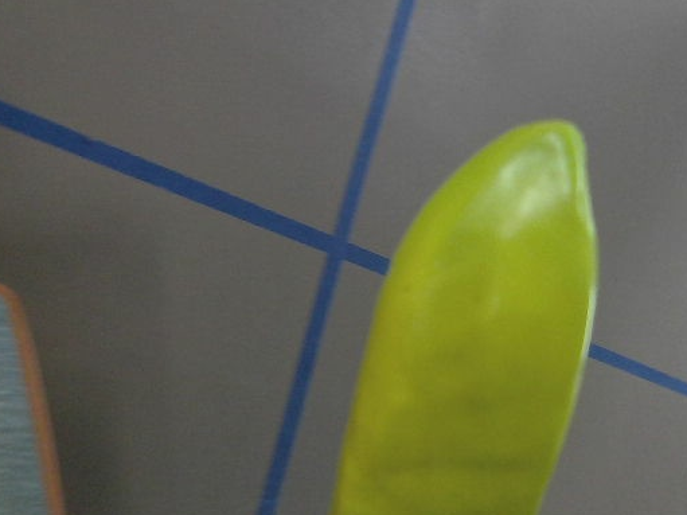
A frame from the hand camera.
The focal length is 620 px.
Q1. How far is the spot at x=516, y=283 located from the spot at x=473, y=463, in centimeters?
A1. 3.3 centimeters

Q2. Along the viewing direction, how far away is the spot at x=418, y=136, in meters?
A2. 0.369 meters

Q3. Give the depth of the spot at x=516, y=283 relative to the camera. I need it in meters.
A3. 0.111 meters

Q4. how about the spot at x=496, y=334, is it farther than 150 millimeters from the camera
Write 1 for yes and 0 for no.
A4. 0

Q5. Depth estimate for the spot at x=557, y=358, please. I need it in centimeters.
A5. 11.6 centimeters

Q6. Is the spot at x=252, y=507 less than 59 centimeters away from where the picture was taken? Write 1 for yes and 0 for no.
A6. 1

